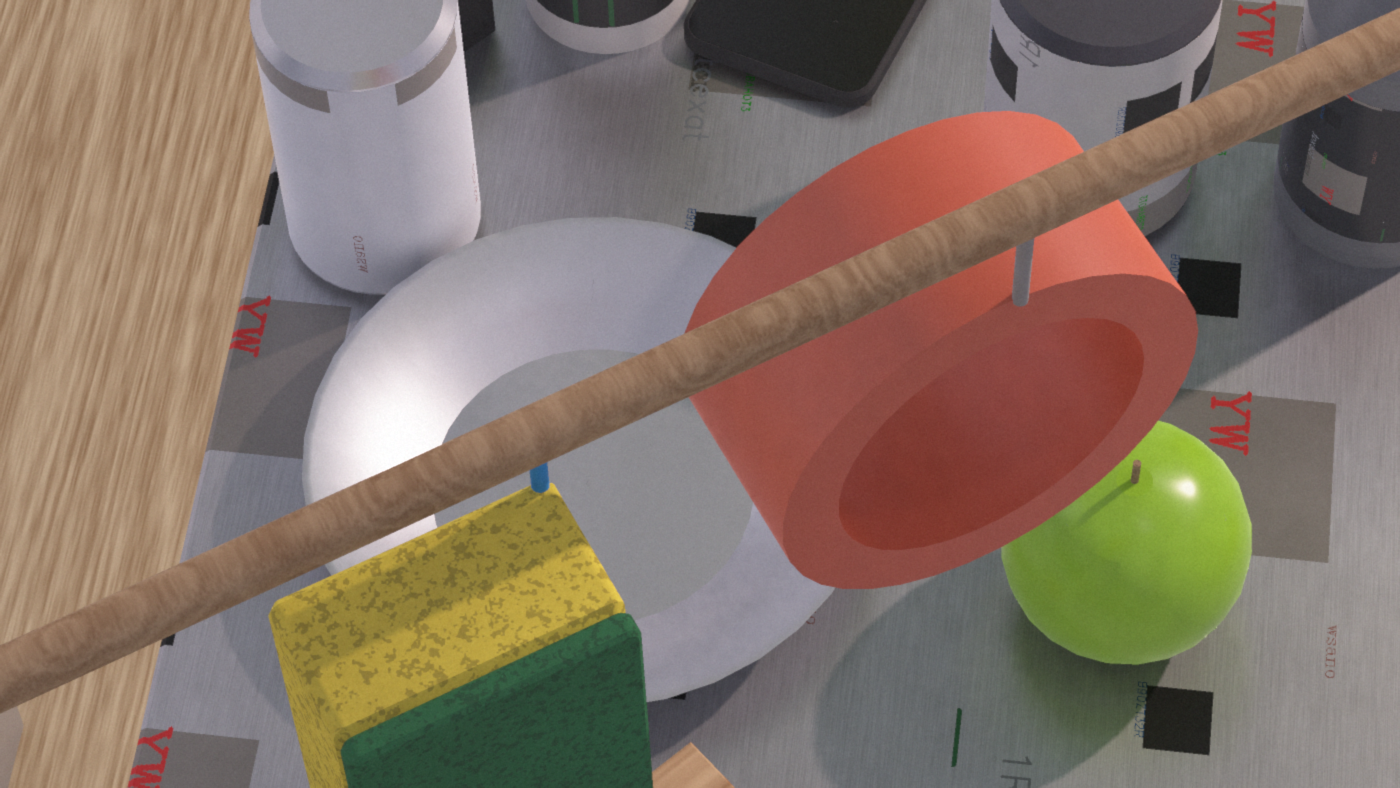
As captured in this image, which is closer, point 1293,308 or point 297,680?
point 297,680

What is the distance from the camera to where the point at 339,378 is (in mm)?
1267

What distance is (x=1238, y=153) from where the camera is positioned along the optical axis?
1.338 m

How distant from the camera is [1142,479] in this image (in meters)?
1.183

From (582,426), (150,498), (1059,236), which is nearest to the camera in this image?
(582,426)

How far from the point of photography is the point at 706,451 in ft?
4.172

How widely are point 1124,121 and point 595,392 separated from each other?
0.541 meters

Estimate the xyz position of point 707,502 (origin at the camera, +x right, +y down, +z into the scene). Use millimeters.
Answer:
(2, 35, 1261)

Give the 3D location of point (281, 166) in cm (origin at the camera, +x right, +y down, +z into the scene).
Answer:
(-13.8, -7.5, 127.4)

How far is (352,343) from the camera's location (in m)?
1.273

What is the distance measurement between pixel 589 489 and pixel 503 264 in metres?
0.085

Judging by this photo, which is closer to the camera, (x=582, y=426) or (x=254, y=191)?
(x=582, y=426)

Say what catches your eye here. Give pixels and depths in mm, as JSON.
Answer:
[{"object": "can", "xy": [369, 133], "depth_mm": 1231}]

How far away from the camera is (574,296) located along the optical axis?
129.6 cm

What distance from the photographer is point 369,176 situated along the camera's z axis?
125.0 centimetres

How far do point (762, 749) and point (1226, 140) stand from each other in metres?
0.476

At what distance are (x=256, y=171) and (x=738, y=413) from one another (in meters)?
1.655

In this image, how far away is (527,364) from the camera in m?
1.291
